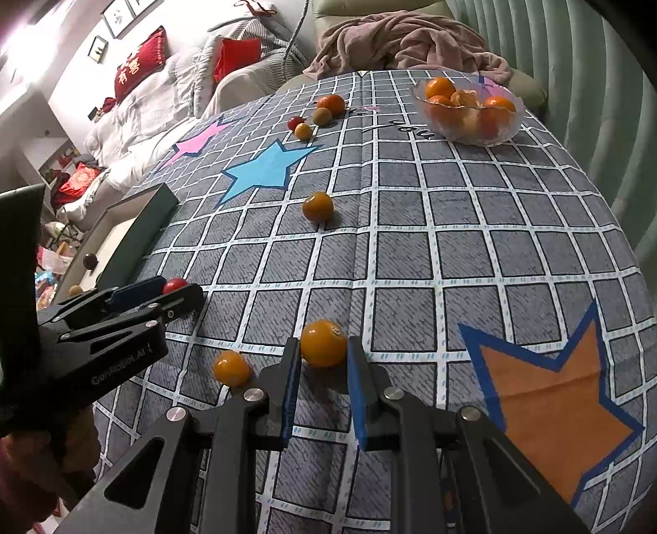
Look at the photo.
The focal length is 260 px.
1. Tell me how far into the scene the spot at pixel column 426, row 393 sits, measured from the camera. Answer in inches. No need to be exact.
4 inches.
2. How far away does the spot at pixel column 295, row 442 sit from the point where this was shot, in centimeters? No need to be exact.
10 centimeters.
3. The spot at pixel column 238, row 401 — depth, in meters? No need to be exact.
0.07 meters.
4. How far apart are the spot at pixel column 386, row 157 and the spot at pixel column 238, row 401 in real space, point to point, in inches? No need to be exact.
9 inches.
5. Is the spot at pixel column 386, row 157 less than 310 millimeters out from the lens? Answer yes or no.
Yes.
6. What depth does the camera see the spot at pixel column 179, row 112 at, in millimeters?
1306 millimeters.
